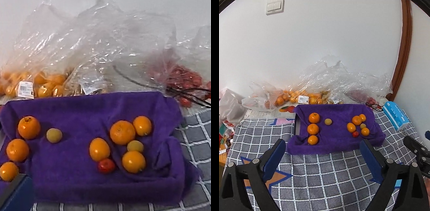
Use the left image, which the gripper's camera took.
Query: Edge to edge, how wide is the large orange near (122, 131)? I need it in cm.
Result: It measures about 4.3cm.
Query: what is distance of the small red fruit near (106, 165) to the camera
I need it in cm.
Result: The small red fruit near (106, 165) sits about 33.1cm away.
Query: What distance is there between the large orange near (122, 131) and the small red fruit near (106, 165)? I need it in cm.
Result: Approximately 6.4cm.
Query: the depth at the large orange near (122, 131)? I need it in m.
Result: Close to 0.366m.
